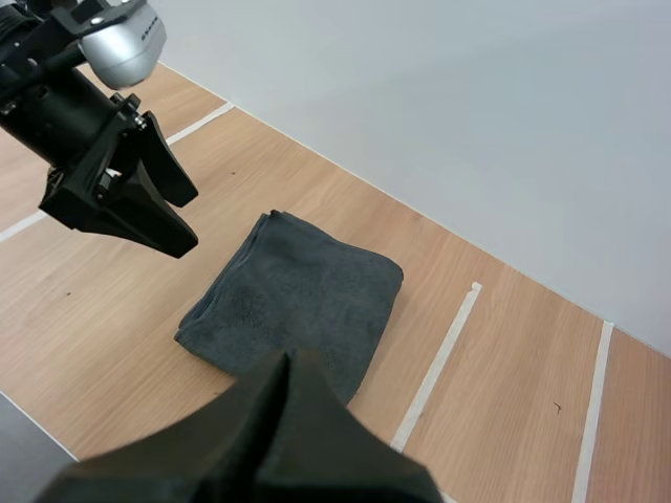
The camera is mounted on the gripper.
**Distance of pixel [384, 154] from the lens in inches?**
The depth is 21.0 inches.

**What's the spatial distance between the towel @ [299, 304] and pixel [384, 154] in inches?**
Close to 9.4 inches.

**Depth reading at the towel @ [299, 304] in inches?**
It's about 16.5 inches away.

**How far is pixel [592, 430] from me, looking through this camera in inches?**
Maybe 16.2 inches.

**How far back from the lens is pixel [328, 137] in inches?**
Roughly 22.4 inches from the viewpoint.

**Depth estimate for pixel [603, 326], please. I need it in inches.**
19.6 inches, roughly.

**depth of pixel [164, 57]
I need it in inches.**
25.5 inches, roughly.

